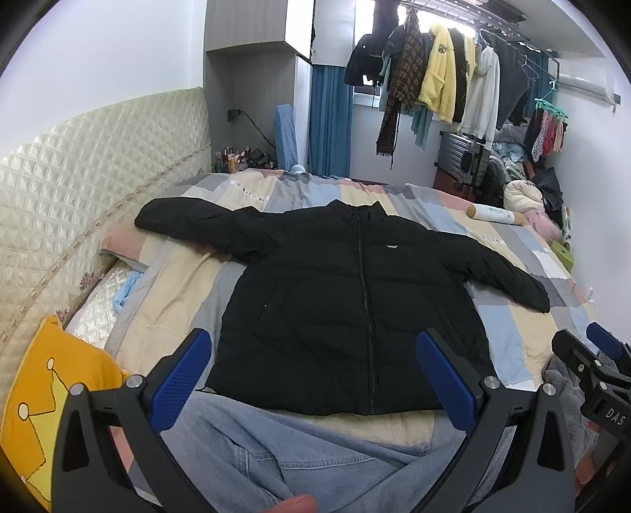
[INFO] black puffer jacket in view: Y
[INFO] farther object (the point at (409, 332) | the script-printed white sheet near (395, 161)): Not found
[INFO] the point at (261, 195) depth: 94.9 cm
